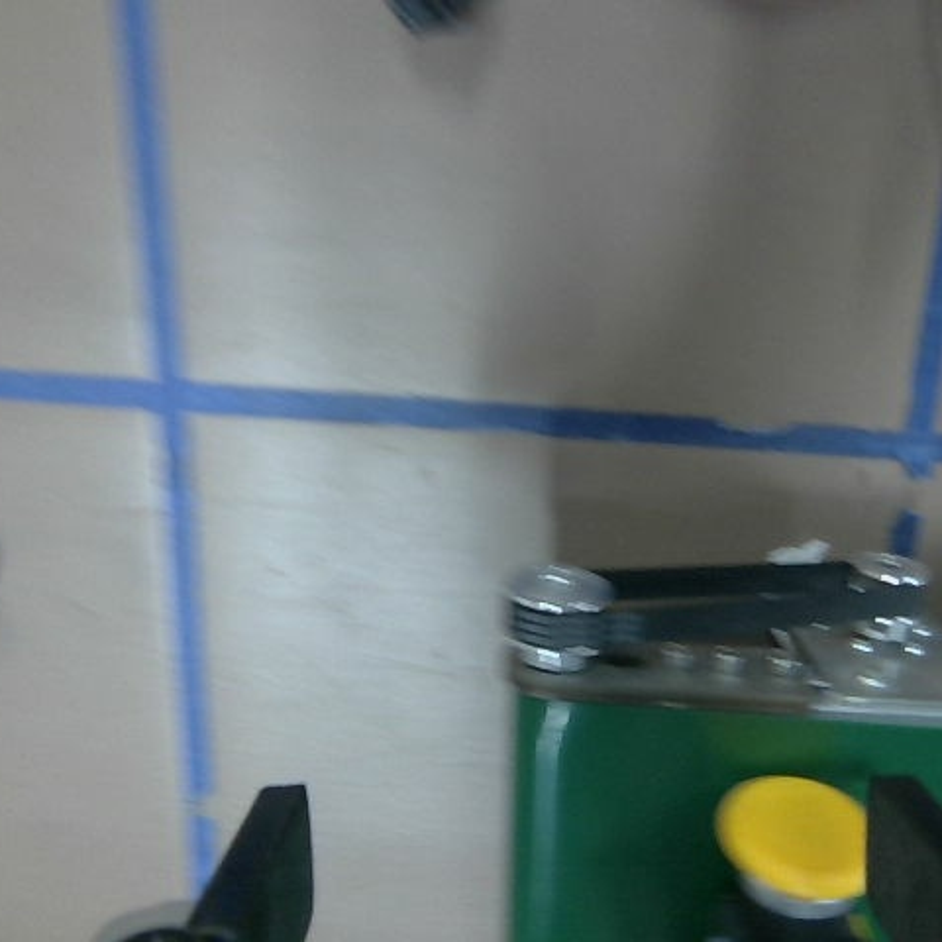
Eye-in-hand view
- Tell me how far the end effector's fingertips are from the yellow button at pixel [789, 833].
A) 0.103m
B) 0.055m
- A)
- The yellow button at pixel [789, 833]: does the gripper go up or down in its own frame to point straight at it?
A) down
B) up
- A)
